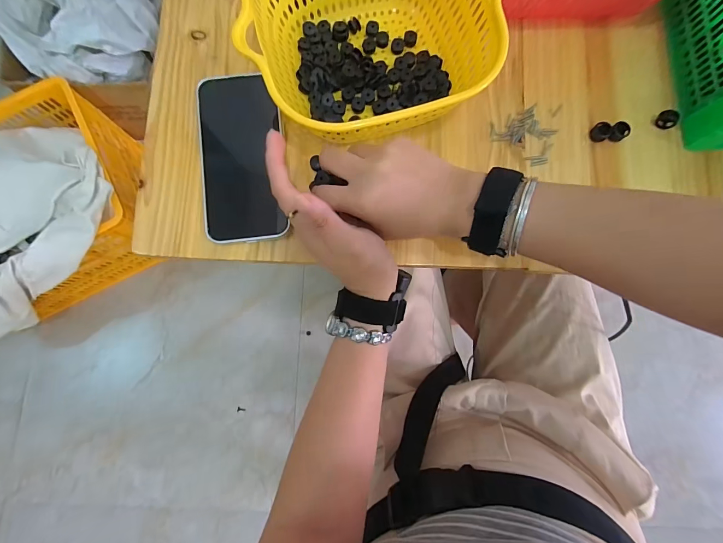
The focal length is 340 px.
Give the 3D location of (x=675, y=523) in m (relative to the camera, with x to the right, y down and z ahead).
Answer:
(0.953, 0.763, 1.025)

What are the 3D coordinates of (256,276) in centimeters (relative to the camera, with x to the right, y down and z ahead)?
(-32.1, 1.5, 104.1)

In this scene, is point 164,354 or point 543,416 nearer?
point 543,416

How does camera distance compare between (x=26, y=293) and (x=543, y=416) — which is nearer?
(x=543, y=416)

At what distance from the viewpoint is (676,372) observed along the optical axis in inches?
37.50

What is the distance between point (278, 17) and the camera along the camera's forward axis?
32.3cm

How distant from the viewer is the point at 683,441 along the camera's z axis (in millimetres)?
990

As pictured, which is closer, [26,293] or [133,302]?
[26,293]

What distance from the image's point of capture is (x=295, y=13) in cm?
33.5

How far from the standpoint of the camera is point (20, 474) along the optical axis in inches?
39.54

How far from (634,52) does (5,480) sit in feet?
5.654

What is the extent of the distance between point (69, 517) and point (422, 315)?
1246mm

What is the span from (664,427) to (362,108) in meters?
1.325

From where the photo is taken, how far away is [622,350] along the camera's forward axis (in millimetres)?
1116

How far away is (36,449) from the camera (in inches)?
40.24

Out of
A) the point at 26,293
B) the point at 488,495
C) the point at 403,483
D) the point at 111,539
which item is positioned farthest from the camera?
the point at 111,539

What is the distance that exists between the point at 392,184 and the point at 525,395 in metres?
0.293

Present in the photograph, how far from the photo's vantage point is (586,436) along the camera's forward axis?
0.362 m

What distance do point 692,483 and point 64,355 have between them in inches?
75.12

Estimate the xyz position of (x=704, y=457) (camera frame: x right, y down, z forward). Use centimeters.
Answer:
(95.0, 51.6, 93.8)

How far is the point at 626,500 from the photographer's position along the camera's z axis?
346 mm

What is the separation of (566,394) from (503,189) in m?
0.309

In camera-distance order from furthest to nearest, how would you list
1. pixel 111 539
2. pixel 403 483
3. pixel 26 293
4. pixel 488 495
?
pixel 111 539, pixel 26 293, pixel 403 483, pixel 488 495
